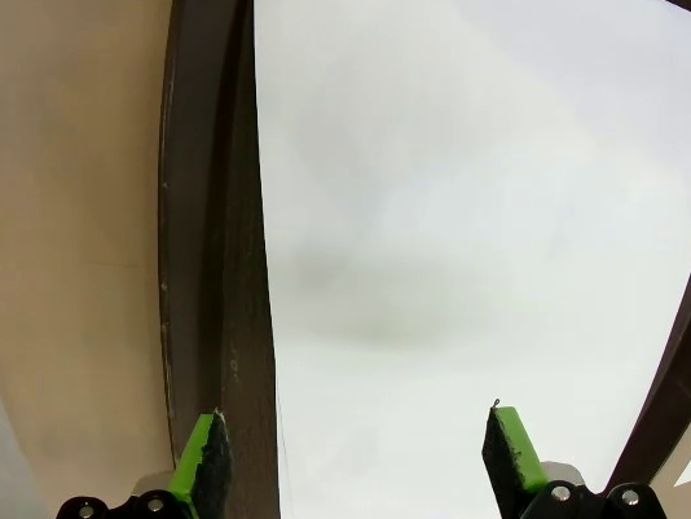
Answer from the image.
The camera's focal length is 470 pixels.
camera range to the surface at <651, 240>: 193 mm.
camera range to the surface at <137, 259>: 175 mm.
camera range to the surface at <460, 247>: 183 mm.
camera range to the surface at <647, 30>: 153 mm.
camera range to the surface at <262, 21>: 143 mm.
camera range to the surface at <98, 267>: 174 mm.
